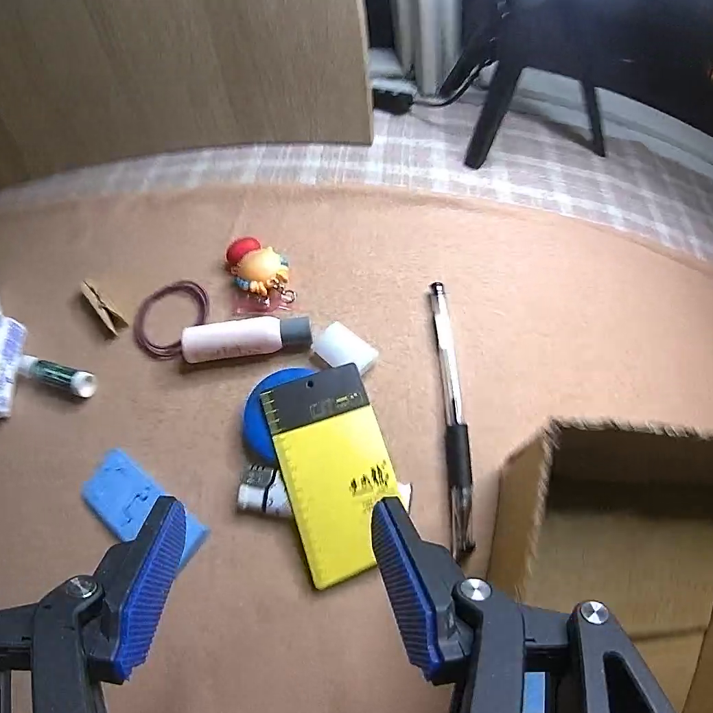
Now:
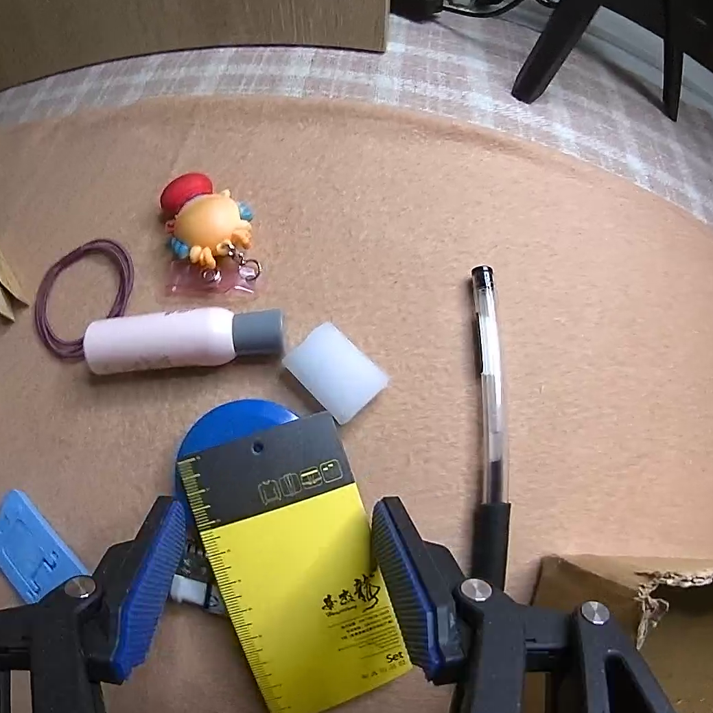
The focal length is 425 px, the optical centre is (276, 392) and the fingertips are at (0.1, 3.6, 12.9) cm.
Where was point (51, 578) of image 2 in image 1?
[140, 511]
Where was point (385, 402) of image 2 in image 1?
[377, 370]
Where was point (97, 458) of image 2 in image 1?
[184, 419]
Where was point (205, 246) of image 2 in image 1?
[260, 281]
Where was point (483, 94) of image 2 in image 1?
[441, 168]
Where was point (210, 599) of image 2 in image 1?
[267, 500]
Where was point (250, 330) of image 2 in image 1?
[291, 329]
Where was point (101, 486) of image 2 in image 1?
[186, 438]
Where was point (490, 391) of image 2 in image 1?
[446, 359]
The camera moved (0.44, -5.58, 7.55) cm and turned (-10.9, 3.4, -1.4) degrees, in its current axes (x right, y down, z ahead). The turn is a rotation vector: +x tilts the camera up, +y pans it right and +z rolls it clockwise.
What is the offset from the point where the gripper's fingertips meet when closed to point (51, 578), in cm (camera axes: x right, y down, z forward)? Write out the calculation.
In image 1: (140, 511)
Lens distortion: too large to triangulate
Estimated depth ≈ 13.9 cm
Right of the camera ≈ -8.9 cm
Down from the camera ≈ 7.3 cm
Offset = (right, down, depth) − fingertips = (-8.9, 7.3, 13.9) − (0.1, 3.6, 12.9) = (-9.0, 3.7, 1.0) cm
If I closed now, would that point be between the fingertips? no
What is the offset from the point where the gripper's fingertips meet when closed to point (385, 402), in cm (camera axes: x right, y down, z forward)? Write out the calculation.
In image 1: (377, 370)
Lens distortion: small
Without the rotation = (377, 370) rotated by (10.9, -3.4, 1.4) degrees = (355, 290)
Shift in y = 290 − 402 = -112 px
Pixels from centre = 290 − 392 = -102 px
Depth = (focal length × move down − pixels from centre × move ahead) ÷ shift = (425 × (-5.58) − (-102) × 7.55) ÷ (-112) = (-2371.5 − (-770.1)) ÷ (-112) = -1601.4 ÷ (-112) = 14.3 cm
Right of the camera = (x − centre x) × depth ÷ focal length = (385 − 276) × 14.3 ÷ 425 = 3.7 cm
Down from the camera = (y − centre y) × depth ÷ focal length = (402 − 392) × 14.3 ÷ 425 = 0.3 cm
Offset = (right, down, depth) − fingertips = (3.7, 0.3, 14.3) − (0.1, 3.6, 12.9) = (3.6, -3.3, 1.4) cm
If I closed now, would that point be between the fingertips? no
